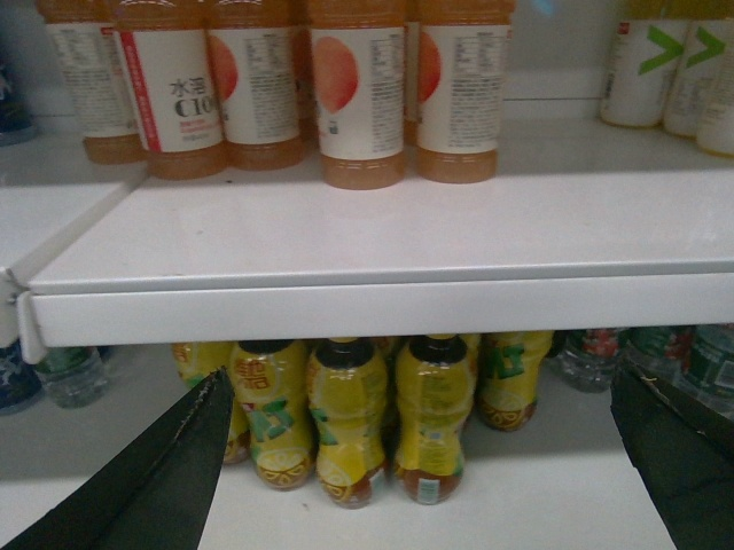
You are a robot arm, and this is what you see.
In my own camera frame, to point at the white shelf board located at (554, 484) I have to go down.
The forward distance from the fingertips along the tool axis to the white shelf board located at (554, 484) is 0.214 m.
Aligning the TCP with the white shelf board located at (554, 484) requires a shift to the right.
